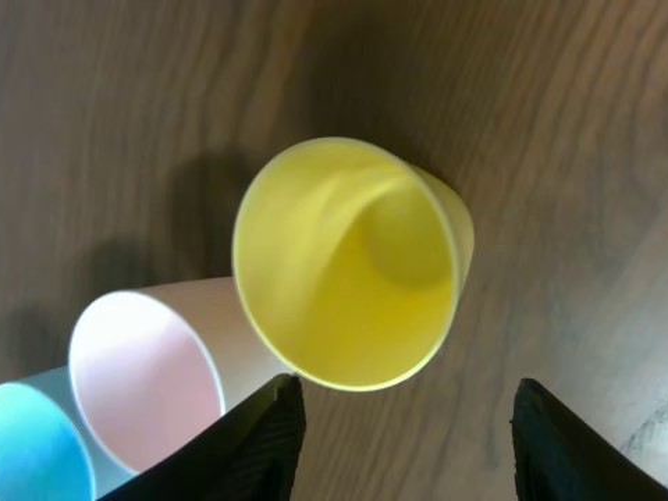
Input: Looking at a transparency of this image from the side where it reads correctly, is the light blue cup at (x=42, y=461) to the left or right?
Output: left
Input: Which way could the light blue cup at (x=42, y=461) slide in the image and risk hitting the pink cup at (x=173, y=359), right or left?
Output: right
